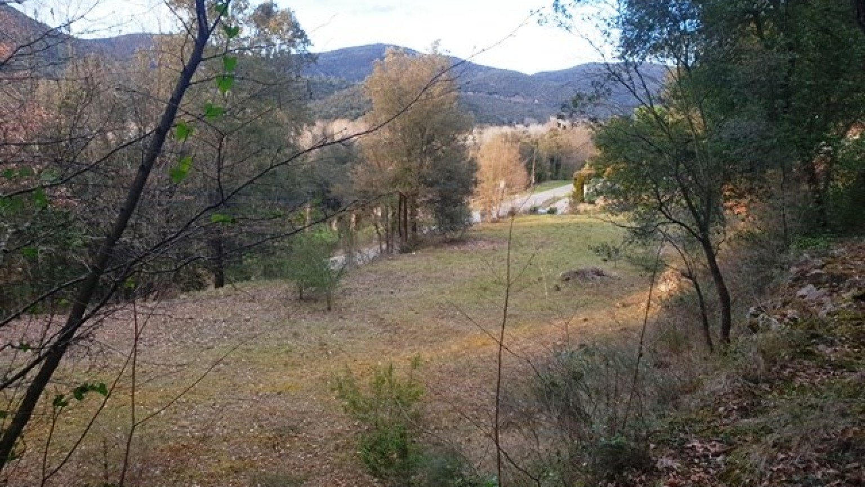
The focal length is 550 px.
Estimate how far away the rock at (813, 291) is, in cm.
539.3
